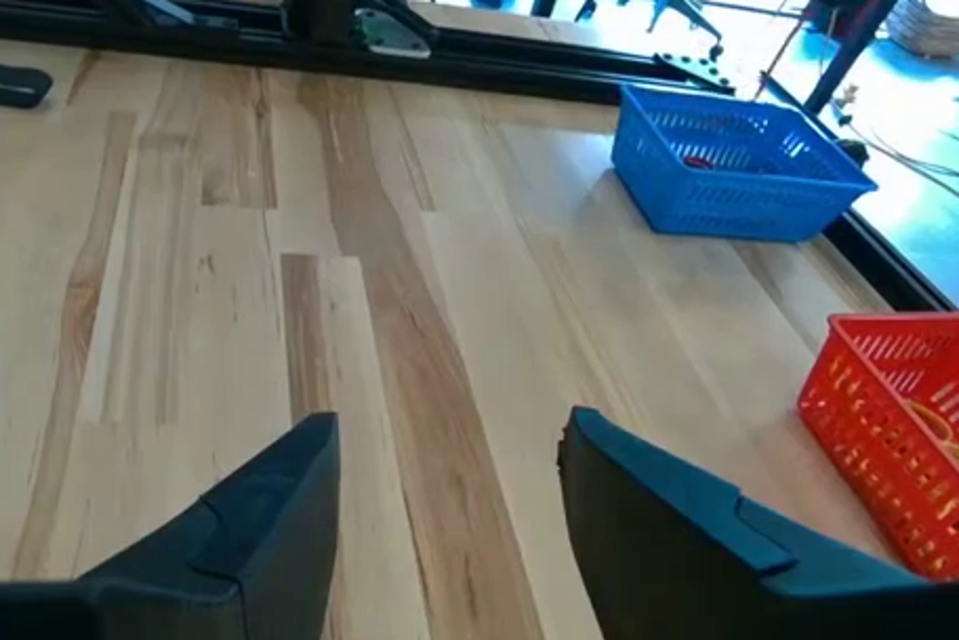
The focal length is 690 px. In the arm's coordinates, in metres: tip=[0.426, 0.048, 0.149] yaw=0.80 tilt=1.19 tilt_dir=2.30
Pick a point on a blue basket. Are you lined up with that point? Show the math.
Blue basket: at (781, 184)
Going straight down, the gripper lands: below the image
Offset right in the image ≈ 0.257 m
Offset up in the image ≈ 0.314 m
Image right, in the arm's axes = (cos(yaw), sin(yaw)) = (cos(0.80), sin(0.80)) = (0.697, 0.717)
Image up, in the arm's axes = (-sin(yaw), cos(yaw)) = (-0.717, 0.697)
Move = offset right · image right + offset up · image up = 0.257 · (0.697, 0.717) + 0.314 · (-0.717, 0.697) = (-0.046, 0.403) m
New position = tip + move = (0.426, 0.048) + (-0.046, 0.403) = (0.380, 0.451) m
Distance to move = √((-0.046)² + 0.403²) = 0.406 m
Lined up (within 0.02 m)? 0.406 ≥ 0.02, so no
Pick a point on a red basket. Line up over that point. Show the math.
Red basket: at (949, 363)
Going straight down, the gripper lands: below the image
Offset right in the image ≈ 0.320 m
Offset up in the image ≈ 0.191 m
Image right, in the arm's axes = (cos(yaw), sin(yaw)) = (cos(0.80), sin(0.80)) = (0.697, 0.717)
Image up, in the arm's axes = (-sin(yaw), cos(yaw)) = (-0.717, 0.697)
Move = offset right · image right + offset up · image up = 0.320 · (0.697, 0.717) + 0.191 · (-0.717, 0.697) = (0.086, 0.363) m
New position = tip + move = (0.426, 0.048) + (0.086, 0.363) = (0.512, 0.411) m
Distance to move = √(0.086² + 0.363²) = 0.373 m
Already lined up (within 0.02 m)? 0.373 ≥ 0.02, so no
